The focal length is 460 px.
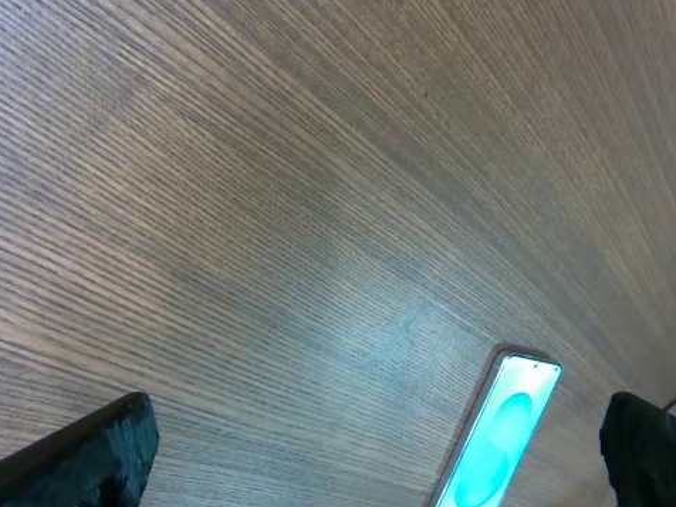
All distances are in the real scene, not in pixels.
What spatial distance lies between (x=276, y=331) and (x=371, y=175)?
0.082m

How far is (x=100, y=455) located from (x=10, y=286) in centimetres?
10.5

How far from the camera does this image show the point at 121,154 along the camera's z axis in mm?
162

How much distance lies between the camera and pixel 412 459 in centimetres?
28.1

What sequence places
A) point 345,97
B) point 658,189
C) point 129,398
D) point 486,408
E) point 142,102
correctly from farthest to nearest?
point 658,189
point 486,408
point 345,97
point 142,102
point 129,398

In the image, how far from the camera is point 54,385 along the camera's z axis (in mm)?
174

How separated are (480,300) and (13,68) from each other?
23.3 cm

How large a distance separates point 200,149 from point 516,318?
0.716ft

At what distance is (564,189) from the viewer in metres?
0.276

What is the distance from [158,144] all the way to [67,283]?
5.7 centimetres

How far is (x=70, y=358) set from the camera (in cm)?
17.4

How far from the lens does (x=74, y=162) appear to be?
0.513 ft

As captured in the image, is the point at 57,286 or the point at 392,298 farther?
the point at 392,298

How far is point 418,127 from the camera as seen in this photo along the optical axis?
8.39 inches

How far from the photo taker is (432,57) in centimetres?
20.6

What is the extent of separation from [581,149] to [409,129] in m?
0.134

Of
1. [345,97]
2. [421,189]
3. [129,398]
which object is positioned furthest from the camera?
[421,189]

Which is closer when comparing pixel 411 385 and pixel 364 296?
pixel 364 296

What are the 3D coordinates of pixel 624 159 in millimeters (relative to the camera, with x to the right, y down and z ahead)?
(197, -65, 298)

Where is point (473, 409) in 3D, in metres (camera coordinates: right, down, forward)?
(0.089, 0.103, 0.294)

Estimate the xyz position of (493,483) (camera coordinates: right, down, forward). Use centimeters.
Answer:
(11.2, 16.5, 31.9)

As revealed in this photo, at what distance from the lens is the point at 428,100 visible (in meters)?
0.212

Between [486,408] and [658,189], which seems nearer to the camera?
[486,408]
